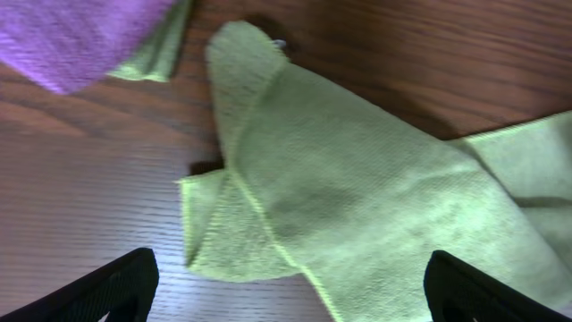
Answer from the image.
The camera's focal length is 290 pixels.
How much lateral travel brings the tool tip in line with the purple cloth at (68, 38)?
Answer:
8.2 cm left
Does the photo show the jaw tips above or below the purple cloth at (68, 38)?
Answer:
below
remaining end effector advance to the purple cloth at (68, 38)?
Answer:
4.6 cm
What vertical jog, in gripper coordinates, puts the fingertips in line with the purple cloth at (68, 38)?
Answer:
6.6 cm up
